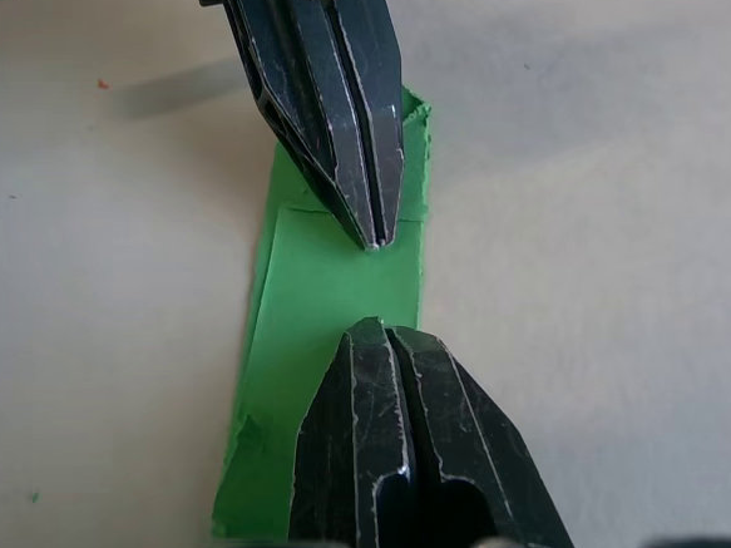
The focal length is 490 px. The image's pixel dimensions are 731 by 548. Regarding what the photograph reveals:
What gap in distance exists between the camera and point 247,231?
12.0cm

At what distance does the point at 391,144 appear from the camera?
4.12 inches

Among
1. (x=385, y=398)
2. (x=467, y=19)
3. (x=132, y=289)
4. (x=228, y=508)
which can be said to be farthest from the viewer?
(x=467, y=19)

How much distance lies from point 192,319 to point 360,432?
6.2 cm

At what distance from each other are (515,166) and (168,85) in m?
0.097

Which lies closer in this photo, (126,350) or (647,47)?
(126,350)

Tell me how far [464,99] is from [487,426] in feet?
0.319

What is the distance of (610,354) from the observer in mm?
106

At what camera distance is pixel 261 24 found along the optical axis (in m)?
0.099

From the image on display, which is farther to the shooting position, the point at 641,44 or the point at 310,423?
the point at 641,44

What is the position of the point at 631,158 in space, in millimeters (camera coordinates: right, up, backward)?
(69, 30, -128)

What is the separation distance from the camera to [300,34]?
0.324 ft

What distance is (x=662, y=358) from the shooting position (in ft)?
0.344

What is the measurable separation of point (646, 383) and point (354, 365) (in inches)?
2.66

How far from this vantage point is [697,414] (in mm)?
100

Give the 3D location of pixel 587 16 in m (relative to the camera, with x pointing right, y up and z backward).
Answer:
(0.066, 0.077, -0.147)

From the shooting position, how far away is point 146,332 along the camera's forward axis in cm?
10.9

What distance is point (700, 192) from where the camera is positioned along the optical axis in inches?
4.86

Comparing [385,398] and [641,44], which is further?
[641,44]

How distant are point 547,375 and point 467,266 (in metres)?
0.030

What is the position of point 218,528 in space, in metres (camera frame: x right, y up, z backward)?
(-0.027, -0.047, -0.088)

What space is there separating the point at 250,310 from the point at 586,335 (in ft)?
0.246

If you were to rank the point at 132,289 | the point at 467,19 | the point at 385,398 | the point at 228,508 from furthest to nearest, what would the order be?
the point at 467,19
the point at 132,289
the point at 228,508
the point at 385,398
